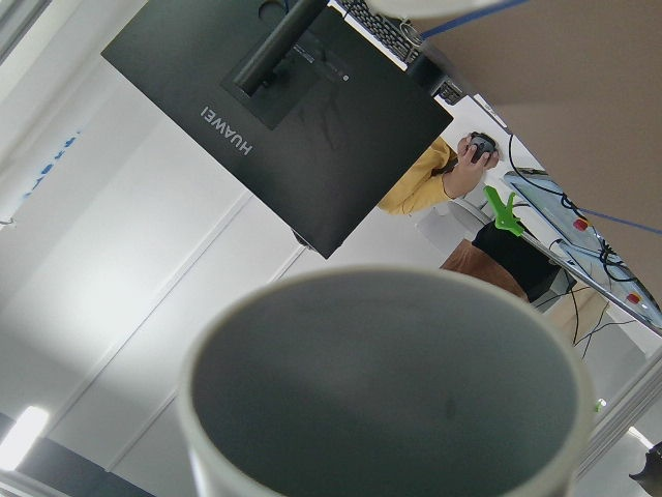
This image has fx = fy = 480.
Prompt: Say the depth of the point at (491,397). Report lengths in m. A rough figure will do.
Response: around 0.13m

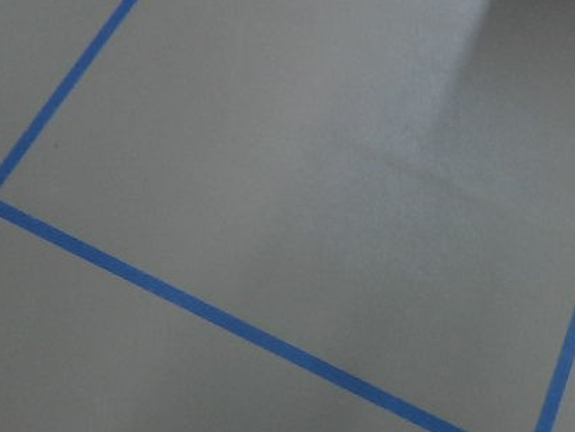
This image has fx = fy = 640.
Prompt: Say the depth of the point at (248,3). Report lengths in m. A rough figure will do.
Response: around 0.51m

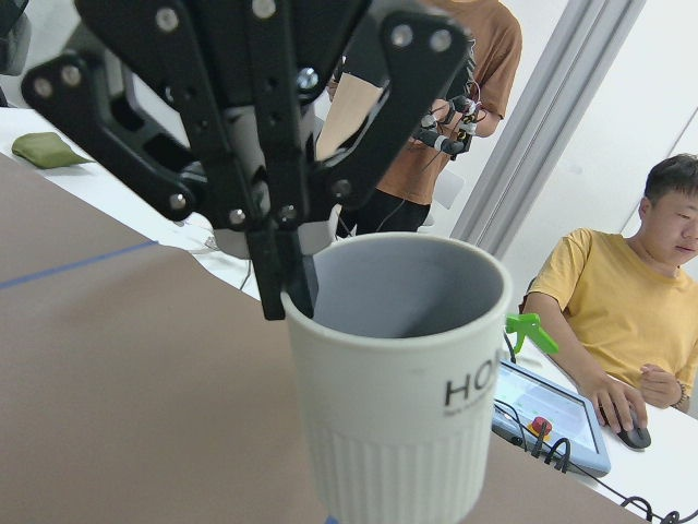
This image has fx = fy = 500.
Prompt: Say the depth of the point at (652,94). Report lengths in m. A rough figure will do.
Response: around 2.09m

